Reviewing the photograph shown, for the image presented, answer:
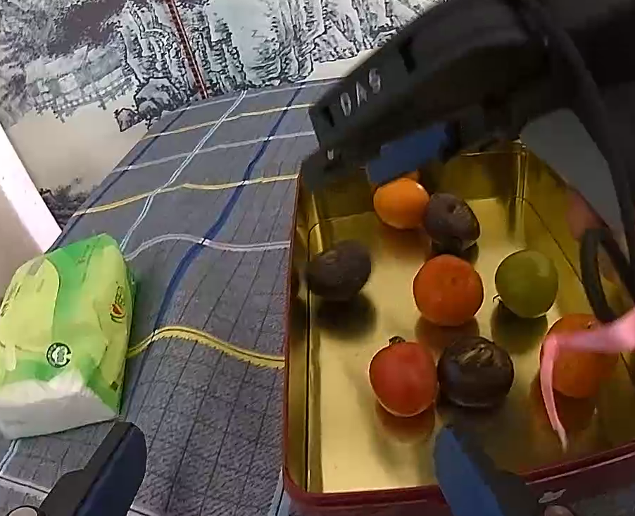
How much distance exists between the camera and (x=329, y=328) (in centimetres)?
24.9

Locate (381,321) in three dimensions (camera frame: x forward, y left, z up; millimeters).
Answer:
(248, -37, -36)

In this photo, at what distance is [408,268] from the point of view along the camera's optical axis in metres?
0.28

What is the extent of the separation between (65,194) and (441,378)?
3.322 ft

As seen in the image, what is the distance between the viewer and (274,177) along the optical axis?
42.1cm

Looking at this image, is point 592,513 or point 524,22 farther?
point 592,513

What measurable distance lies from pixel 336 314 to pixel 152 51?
2.388ft

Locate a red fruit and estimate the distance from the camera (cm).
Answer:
(403, 376), 18.4 cm

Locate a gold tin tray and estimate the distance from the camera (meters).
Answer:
(348, 453), 0.187 meters

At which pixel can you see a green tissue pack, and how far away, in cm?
[56, 336], 21.8 cm

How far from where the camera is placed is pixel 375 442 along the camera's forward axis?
0.622 feet

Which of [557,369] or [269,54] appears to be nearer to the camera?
[557,369]

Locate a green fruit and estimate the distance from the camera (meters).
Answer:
(525, 283), 0.213 meters

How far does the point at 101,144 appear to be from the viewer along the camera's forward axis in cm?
85.0

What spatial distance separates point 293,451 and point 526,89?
0.15 metres

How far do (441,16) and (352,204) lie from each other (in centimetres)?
22.5

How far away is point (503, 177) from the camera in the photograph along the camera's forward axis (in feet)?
1.02

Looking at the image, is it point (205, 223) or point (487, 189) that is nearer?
point (487, 189)

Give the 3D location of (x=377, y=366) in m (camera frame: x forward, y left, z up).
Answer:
(0.192, -0.028, -0.049)

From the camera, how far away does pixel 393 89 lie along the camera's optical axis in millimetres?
121

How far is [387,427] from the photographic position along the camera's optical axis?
7.67 inches
